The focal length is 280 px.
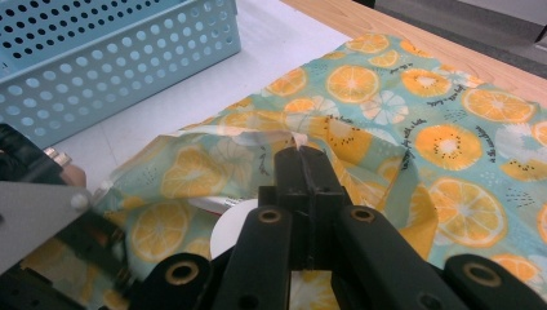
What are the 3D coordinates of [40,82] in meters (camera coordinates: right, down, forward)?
(-0.209, -0.065, 0.250)

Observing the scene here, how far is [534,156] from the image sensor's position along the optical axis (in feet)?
0.68

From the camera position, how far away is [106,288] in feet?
0.62

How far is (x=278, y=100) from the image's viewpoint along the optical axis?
0.946 feet

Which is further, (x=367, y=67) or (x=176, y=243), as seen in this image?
(x=367, y=67)

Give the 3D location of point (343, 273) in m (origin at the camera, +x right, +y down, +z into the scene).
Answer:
(0.018, 0.030, 0.071)

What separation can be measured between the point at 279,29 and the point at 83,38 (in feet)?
0.96

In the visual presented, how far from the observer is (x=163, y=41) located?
0.29 meters

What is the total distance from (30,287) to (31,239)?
0.090 ft

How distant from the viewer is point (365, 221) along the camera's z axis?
0.226 feet

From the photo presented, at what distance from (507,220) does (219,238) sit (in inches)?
7.67

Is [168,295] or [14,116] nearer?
[168,295]

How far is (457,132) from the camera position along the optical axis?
0.23m

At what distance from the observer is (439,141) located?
9.04 inches

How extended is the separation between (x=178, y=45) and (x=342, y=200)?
0.28 metres

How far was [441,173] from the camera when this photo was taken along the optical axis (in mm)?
212

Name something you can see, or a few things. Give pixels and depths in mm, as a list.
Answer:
- cloth (412, 122): 247 mm

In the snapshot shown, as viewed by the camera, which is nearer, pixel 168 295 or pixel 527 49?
pixel 168 295
